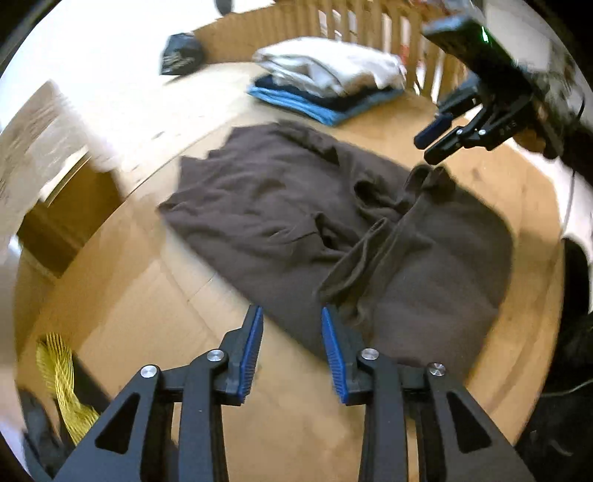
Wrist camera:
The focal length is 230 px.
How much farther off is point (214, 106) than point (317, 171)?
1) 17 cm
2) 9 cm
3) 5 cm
1) 17 cm

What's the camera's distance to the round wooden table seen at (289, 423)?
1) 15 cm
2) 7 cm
1) 15 cm

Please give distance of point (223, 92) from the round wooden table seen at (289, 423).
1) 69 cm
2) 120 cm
1) 69 cm

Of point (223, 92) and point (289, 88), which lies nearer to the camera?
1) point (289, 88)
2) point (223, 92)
1) point (289, 88)

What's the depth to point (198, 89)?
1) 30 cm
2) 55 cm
2) 55 cm

